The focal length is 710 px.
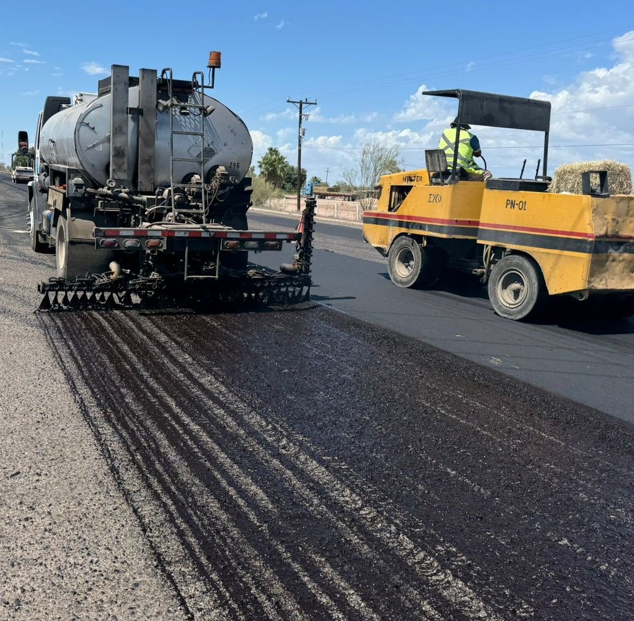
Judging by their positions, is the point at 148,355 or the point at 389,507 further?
the point at 148,355

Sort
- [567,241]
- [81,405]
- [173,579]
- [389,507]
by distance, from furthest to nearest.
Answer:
[567,241] > [81,405] > [389,507] > [173,579]

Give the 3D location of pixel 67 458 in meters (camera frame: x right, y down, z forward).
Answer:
(-1.47, 0.87, 4.16)

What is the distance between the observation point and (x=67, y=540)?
3.28 meters

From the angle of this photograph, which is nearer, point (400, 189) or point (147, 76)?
point (147, 76)

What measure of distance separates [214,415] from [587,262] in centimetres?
496

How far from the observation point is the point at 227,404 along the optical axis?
17.3ft

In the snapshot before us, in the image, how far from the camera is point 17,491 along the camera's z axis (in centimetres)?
373

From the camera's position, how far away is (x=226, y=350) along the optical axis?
22.6ft

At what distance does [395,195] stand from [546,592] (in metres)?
9.30

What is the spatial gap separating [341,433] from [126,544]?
74.7 inches

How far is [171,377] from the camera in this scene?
589 cm

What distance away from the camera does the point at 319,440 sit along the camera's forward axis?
15.3 ft

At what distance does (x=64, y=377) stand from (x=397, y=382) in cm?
276

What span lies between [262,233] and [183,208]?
1105 millimetres

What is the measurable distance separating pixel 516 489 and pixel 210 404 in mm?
2272

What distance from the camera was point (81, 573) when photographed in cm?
304

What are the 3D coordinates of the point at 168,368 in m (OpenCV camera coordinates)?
(-1.29, 0.50, 6.16)

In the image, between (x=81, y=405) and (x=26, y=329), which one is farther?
(x=26, y=329)

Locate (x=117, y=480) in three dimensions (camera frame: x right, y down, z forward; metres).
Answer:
(-1.10, 0.94, 3.91)

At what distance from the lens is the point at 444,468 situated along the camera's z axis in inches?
171

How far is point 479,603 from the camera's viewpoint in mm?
3000

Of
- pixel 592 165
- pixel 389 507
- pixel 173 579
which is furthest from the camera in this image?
pixel 592 165
